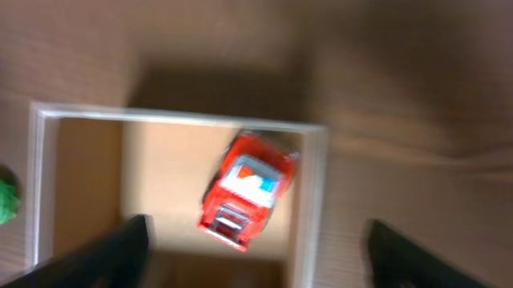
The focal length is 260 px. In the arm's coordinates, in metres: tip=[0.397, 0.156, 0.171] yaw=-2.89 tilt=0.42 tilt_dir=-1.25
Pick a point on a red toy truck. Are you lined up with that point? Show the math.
Red toy truck: pixel (250, 182)
Where the gripper would land: (259, 186)
Error right in the image: about -0.007 m
Error up in the image: about 0.003 m
Image right, in the arm's axes = (cos(yaw), sin(yaw)) = (cos(-2.89), sin(-2.89)) = (-0.969, -0.249)
Image up, in the arm's axes = (-sin(yaw), cos(yaw)) = (0.249, -0.969)
Move = error right * image right + error up * image up = -0.007 * (-0.969, -0.249) + 0.003 * (0.249, -0.969) = (0.008, -0.001) m
Goal = tip + move = (0.397, 0.156) + (0.008, -0.001) = (0.405, 0.155) m
Length of the move = sqrt(0.008^2 + (-0.001)^2) = 0.008 m
Lined up (within 0.02 m)? 0.008 < 0.02, so yes
